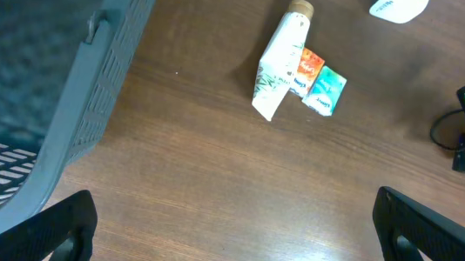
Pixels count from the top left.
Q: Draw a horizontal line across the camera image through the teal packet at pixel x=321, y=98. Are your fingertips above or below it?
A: Below.
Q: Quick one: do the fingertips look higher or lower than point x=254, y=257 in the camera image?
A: Higher.
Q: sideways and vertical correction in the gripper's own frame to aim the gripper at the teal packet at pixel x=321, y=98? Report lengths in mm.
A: 145 millimetres right / 132 millimetres down.
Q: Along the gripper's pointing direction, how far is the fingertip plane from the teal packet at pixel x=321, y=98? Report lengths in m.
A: 0.372 metres.
